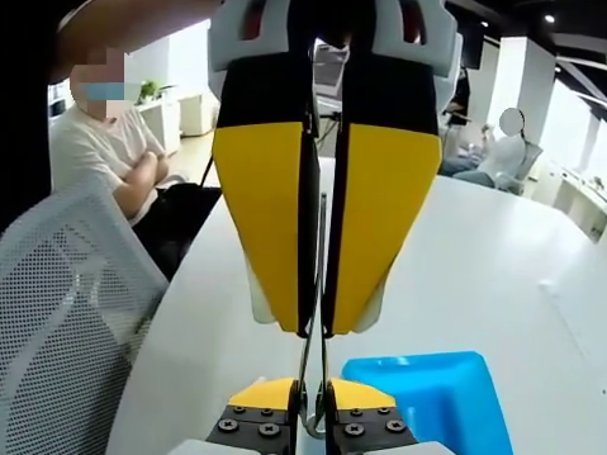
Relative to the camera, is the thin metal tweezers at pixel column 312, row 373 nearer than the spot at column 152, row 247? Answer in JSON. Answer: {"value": true}
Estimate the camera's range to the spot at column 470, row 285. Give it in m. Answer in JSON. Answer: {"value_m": 0.312}
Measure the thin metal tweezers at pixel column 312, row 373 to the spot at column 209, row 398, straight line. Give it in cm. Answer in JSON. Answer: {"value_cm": 9.2}
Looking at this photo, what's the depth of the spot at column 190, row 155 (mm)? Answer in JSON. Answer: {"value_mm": 3004}
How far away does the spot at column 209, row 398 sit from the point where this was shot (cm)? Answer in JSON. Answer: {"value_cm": 17.7}
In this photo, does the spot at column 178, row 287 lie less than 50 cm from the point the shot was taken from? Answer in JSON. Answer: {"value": true}
